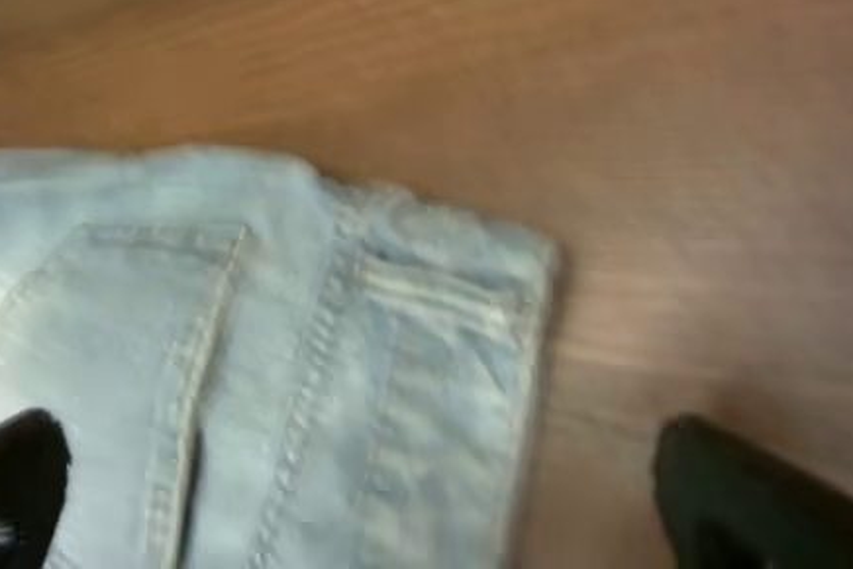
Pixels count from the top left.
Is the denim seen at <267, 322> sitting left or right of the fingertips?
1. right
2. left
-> 2
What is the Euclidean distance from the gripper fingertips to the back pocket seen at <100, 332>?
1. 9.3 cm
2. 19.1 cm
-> 2
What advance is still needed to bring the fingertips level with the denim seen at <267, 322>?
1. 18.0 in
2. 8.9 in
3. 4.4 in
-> 3
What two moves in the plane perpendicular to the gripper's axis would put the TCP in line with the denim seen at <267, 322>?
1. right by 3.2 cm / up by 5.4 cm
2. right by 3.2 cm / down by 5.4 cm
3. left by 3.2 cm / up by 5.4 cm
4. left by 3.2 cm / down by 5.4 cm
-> 4
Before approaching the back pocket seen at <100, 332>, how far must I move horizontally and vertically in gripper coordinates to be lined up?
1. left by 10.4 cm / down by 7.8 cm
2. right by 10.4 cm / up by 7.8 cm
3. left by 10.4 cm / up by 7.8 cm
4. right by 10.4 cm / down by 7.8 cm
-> 1
